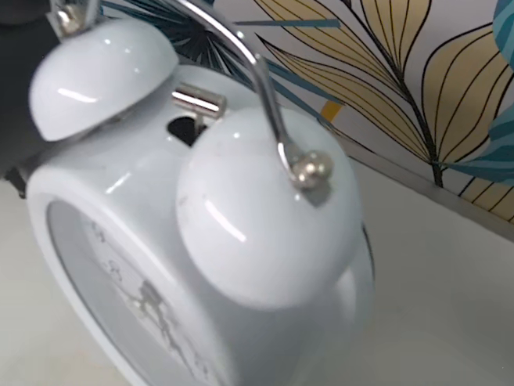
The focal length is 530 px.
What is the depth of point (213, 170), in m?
0.10
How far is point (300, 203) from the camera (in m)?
0.09
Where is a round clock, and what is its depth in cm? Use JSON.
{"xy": [195, 197], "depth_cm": 9.6}
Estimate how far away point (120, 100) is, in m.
0.12
